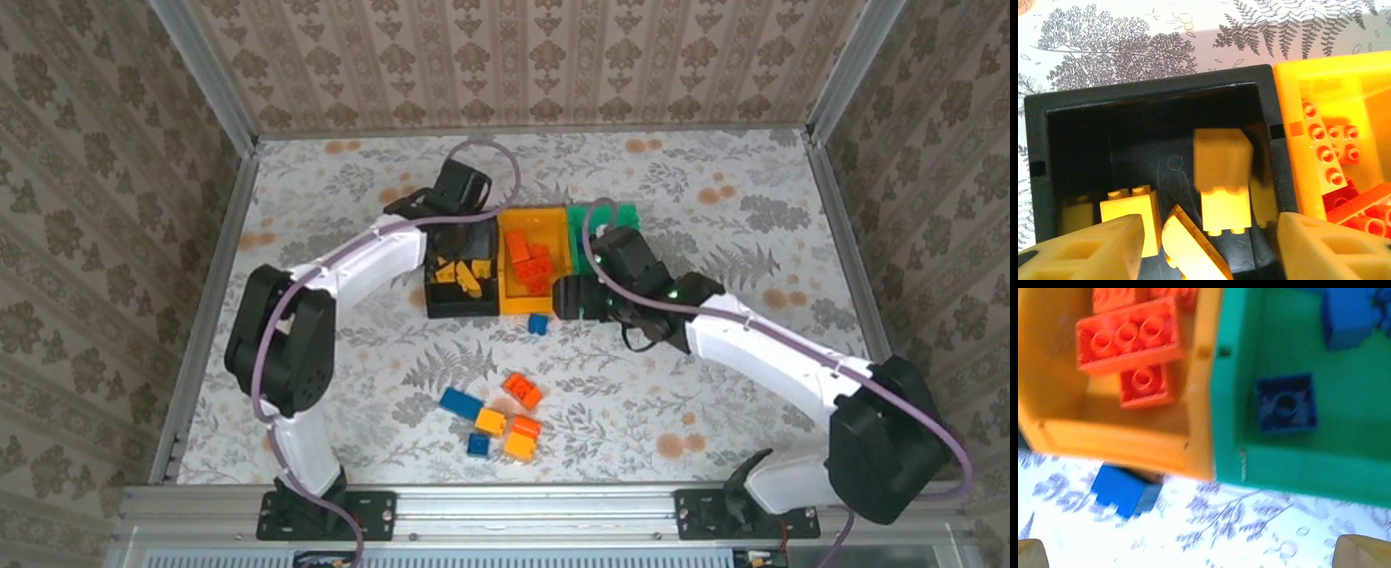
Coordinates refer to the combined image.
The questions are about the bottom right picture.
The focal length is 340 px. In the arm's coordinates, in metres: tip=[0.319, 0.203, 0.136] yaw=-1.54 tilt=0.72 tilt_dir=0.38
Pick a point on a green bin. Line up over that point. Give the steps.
Green bin: pixel (1339, 477)
Where the gripper would land: (1244, 524)
Error right in the image ≈ 0.051 m
Error up in the image ≈ 0.023 m
Image right, in the arm's axes = (cos(yaw), sin(yaw)) = (cos(-1.54), sin(-1.54)) = (0.031, -1.000)
Image up, in the arm's axes = (-sin(yaw), cos(yaw)) = (1.000, 0.031)
Move = error right × image right + error up × image up = 0.051 × (0.031, -1.000) + 0.023 × (1.000, 0.031) = (0.025, -0.050) m
Target = tip + move = (0.319, 0.203) + (0.025, -0.050) = (0.344, 0.153) m
Distance to move = √(0.025² + (-0.050)²) = 0.056 m
Lined up before the move (within 0.02 m)? 0.056 ≥ 0.02, so no
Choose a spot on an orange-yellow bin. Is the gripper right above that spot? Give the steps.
Orange-yellow bin: pixel (1115, 438)
Where the gripper would land: (1244, 524)
Error right in the image ≈ -0.065 m
Error up in the image ≈ 0.050 m
Image right, in the arm's axes = (cos(yaw), sin(yaw)) = (cos(-1.54), sin(-1.54)) = (0.031, -1.000)
Image up, in the arm's axes = (-sin(yaw), cos(yaw)) = (1.000, 0.031)
Move = error right × image right + error up × image up = -0.065 × (0.031, -1.000) + 0.050 × (1.000, 0.031) = (0.048, 0.067) m
Target = tip + move = (0.319, 0.203) + (0.048, 0.067) = (0.367, 0.270) m
Distance to move = √(0.048² + 0.067²) = 0.082 m
Lined up (within 0.02 m)? 0.082 ≥ 0.02, so no
